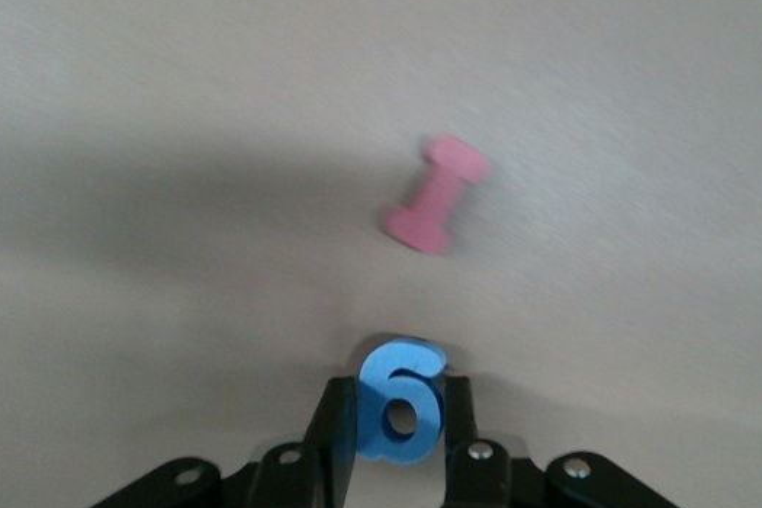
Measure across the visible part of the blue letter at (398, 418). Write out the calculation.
Physical size: about 3.3 cm
Edge pixels: (396, 463), (404, 339)
Size in pixels = sqrt((404 - 396)^2 + (463 - 339)^2) = 124 px
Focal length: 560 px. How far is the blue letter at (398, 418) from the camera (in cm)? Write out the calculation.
Distance from the camera = focal length * physical size / size in pixels = 560 * 3.3 / 124 = 14.9 cm
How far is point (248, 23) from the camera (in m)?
0.156
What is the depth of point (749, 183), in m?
0.170
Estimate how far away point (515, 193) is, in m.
0.164
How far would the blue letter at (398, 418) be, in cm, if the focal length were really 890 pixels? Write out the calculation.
Distance from the camera = focal length * physical size / size in pixels = 890 * 3.3 / 124 = 23.7 cm
